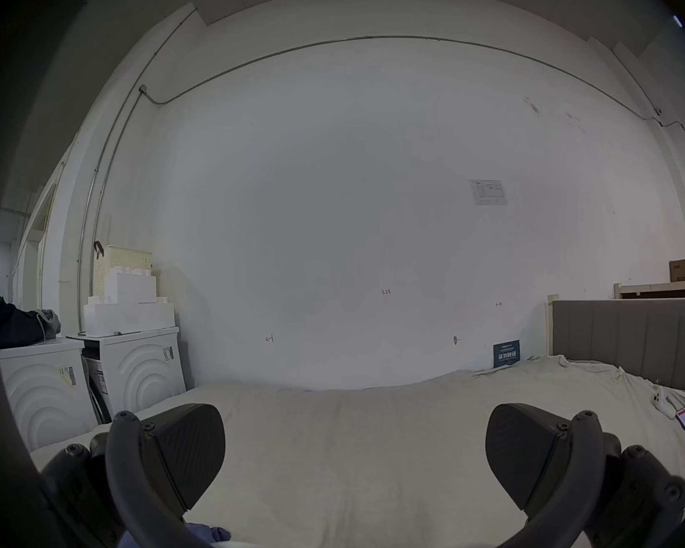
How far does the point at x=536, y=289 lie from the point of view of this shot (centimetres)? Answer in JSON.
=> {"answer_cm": 103.6}
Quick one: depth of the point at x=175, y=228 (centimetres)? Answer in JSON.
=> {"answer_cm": 138.8}
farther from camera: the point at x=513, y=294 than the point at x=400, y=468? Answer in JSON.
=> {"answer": true}
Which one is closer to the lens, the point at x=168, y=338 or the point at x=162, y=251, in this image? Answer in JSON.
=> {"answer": "point at x=168, y=338"}
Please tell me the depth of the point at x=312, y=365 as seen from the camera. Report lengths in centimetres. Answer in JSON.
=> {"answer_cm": 115.6}
